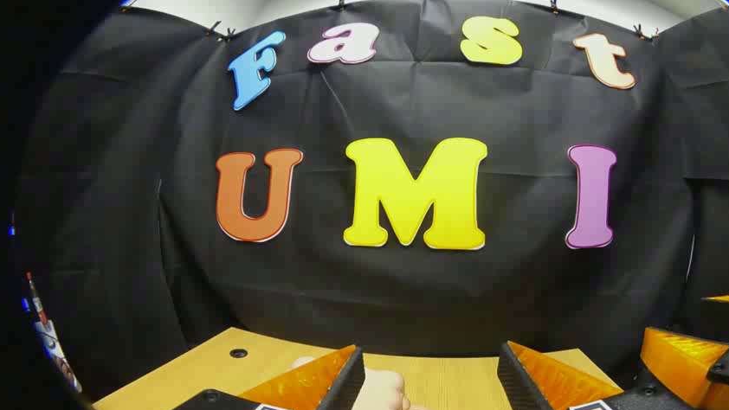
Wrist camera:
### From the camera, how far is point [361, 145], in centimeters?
About 66.9 centimetres.

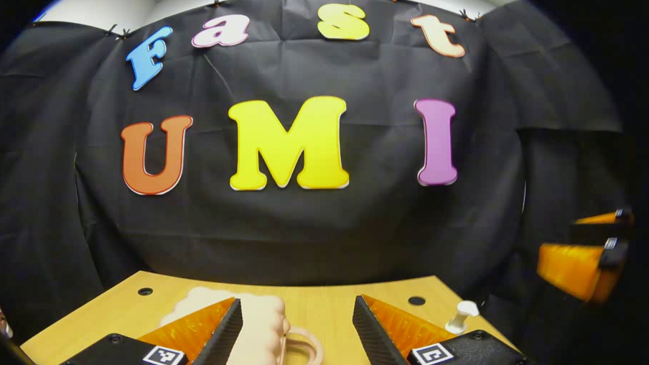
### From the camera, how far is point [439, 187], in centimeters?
About 64.0 centimetres.

